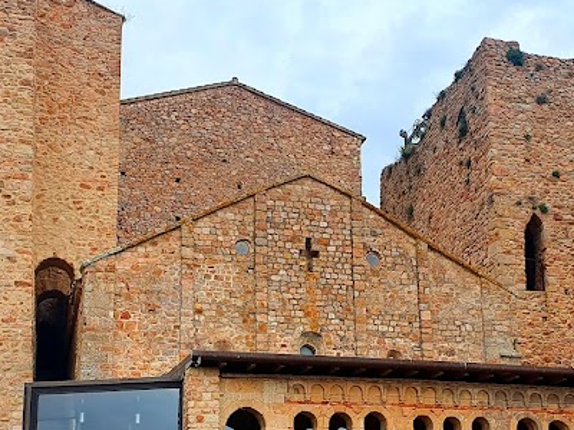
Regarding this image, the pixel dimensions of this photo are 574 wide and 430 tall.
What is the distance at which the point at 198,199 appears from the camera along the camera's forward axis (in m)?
32.4

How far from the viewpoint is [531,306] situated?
28.2 m

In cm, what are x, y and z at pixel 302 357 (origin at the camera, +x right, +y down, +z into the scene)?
(31, 292, 2062)

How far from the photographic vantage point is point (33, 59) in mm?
25094

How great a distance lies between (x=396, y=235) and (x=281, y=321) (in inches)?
151

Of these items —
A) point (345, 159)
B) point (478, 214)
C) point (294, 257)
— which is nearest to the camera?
point (294, 257)

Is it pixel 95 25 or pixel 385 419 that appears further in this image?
pixel 95 25

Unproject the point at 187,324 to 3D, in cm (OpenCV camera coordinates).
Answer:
(-229, 254, 2345)

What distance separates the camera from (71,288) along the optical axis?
25436 millimetres

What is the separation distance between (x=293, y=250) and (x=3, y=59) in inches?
317

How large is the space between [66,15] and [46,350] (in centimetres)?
921

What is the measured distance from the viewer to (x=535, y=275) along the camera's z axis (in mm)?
29387

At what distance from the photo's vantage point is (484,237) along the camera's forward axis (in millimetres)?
29321

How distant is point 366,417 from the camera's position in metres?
22.1

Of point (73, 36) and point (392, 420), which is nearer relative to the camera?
point (392, 420)

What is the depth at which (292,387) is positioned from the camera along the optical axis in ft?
69.9

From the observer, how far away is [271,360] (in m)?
20.5

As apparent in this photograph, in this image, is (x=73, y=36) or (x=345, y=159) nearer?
(x=73, y=36)

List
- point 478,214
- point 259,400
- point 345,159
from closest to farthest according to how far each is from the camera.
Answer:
point 259,400
point 478,214
point 345,159

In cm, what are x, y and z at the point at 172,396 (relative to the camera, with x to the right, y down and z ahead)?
(-234, 373, 2080)

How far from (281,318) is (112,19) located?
9.81 meters

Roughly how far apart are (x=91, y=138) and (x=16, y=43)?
3.03 metres

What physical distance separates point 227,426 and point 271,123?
14.8 meters
